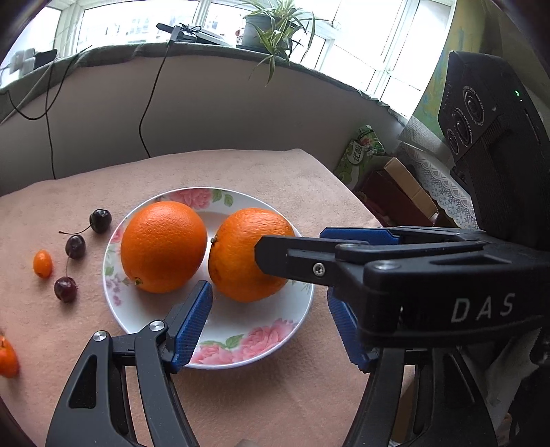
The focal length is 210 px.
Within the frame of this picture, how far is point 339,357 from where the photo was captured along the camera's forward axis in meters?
0.16

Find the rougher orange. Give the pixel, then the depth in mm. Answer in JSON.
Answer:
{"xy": [237, 254], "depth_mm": 131}

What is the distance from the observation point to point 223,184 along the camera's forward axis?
286 millimetres

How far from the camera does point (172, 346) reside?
66mm

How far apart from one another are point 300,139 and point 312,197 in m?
0.37

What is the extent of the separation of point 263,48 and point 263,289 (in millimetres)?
539

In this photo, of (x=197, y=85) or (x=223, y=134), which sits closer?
(x=197, y=85)

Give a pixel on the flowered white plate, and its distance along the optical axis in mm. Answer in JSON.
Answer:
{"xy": [220, 347], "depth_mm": 122}

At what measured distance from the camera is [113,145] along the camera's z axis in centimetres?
32.7

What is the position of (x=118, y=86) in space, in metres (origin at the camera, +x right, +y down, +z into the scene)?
(-0.290, -0.270, 0.252)

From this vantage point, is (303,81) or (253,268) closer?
(253,268)

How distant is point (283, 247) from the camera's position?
92 millimetres

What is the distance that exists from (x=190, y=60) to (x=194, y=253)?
0.40 metres

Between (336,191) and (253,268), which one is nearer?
(253,268)

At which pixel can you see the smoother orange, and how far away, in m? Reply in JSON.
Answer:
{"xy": [163, 246], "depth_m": 0.124}

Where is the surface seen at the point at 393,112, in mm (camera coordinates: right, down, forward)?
(537, -511, 710)

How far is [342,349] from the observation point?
16.3 cm

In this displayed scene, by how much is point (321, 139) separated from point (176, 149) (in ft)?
1.52

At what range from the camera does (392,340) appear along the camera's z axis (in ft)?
0.13

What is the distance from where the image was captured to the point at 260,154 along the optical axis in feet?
1.25
